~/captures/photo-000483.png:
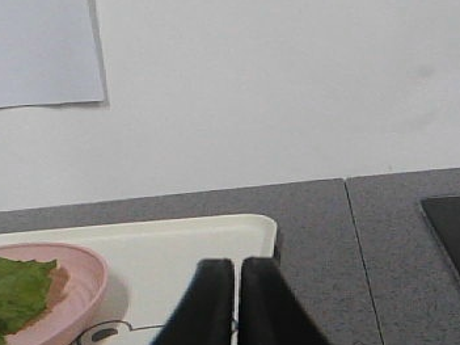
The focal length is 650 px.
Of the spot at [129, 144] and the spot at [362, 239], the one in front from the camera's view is the spot at [362, 239].
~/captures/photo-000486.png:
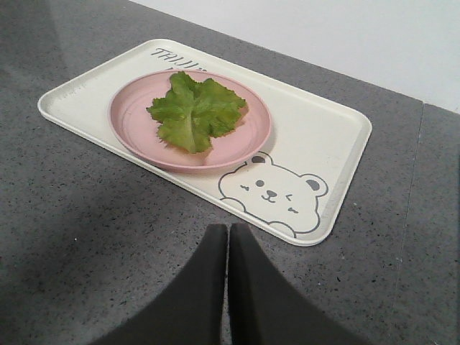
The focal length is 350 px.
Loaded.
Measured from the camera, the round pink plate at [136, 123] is 0.442 m away.
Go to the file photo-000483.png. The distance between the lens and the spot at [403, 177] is 0.667 m.
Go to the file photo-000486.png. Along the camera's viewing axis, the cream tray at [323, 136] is 0.483 m out.
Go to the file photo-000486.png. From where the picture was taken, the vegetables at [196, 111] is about 0.448 m away.
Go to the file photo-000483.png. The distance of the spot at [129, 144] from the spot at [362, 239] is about 0.299 m.
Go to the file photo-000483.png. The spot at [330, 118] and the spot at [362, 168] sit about 0.065 m from each other.
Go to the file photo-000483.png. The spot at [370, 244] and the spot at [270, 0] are 0.282 m apart.
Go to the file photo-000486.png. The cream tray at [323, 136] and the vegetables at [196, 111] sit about 0.175 m from each other.
